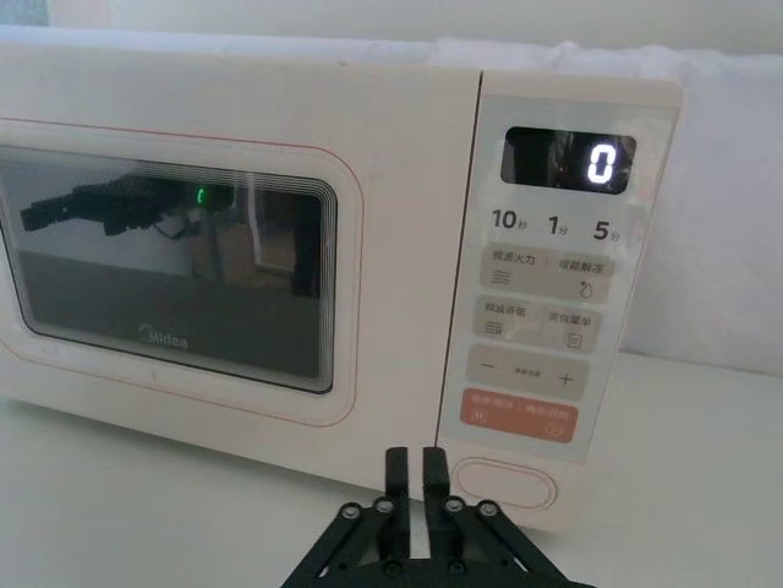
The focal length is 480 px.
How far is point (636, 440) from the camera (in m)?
0.38
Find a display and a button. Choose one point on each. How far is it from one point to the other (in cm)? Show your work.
Display: pixel (569, 159), depth ≈ 20.2 cm
Button: pixel (540, 374), depth ≈ 23.8 cm
Gap in the image plane ≈ 9.6 cm
Depth gap = 23.8 − 20.2 = 3.6 cm
Distance = √(gap in the image plane² + depth gap²) = √(9.6² + 3.6²) = 10.3 cm
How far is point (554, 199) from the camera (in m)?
0.21
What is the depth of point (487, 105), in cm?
20.2
